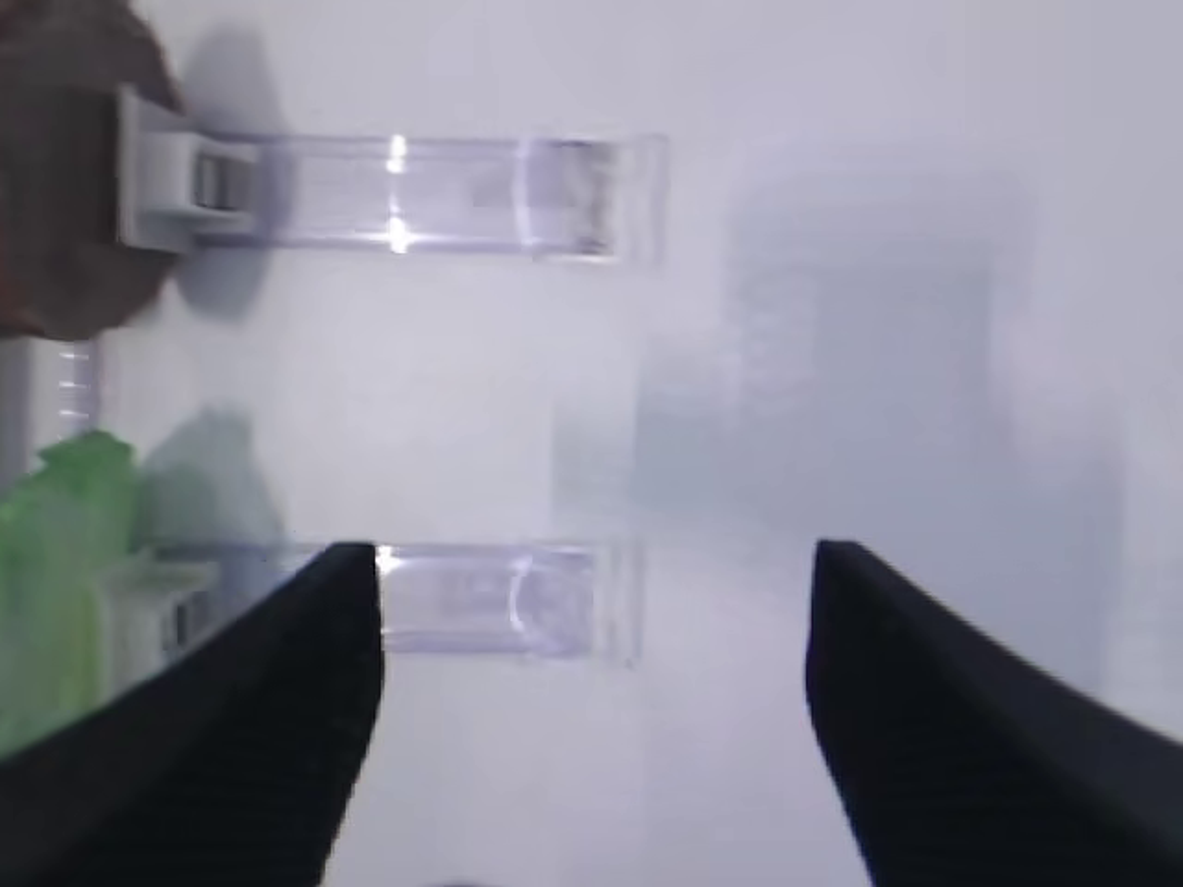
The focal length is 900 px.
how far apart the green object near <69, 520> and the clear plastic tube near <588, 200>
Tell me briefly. approx 16.0 centimetres
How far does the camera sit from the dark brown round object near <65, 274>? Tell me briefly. Approximately 21.2 centimetres.
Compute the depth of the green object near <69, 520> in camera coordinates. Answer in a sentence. The depth is 21.9 centimetres.
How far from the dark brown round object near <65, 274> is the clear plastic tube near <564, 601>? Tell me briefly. About 16.0 centimetres apart.
